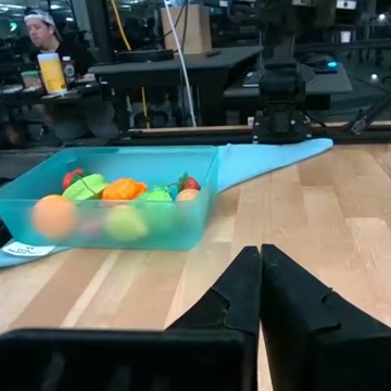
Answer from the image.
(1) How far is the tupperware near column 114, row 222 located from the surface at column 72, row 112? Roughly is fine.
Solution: Approximately 266cm.
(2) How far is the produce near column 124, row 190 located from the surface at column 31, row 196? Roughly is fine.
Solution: Approximately 13cm.
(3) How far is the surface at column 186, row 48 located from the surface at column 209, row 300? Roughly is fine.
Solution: Approximately 123cm.
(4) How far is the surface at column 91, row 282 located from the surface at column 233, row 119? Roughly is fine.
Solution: Approximately 79cm.
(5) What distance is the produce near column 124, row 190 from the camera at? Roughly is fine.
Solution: Close to 47cm.
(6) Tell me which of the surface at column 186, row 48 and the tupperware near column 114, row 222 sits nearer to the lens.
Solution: The tupperware near column 114, row 222 sits closer.
